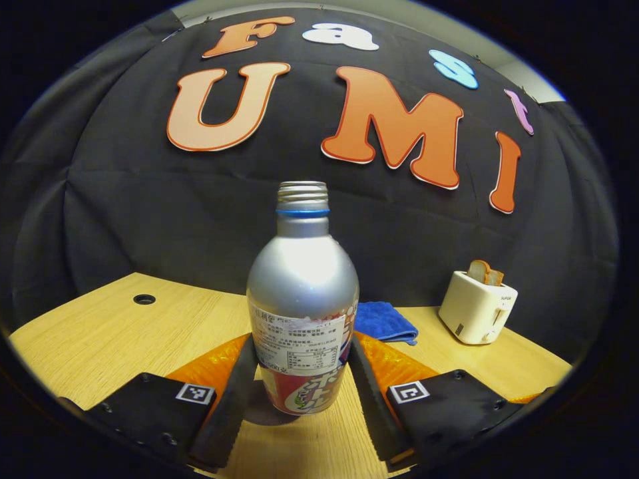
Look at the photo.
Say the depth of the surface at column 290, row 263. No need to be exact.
It's roughly 9 centimetres from the lens.
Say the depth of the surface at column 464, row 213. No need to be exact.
It's roughly 42 centimetres from the lens.
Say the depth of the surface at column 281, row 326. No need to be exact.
It's roughly 9 centimetres from the lens.
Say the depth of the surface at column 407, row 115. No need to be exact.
It's roughly 33 centimetres from the lens.
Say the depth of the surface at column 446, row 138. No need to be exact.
It's roughly 36 centimetres from the lens.
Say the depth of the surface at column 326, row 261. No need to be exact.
It's roughly 9 centimetres from the lens.
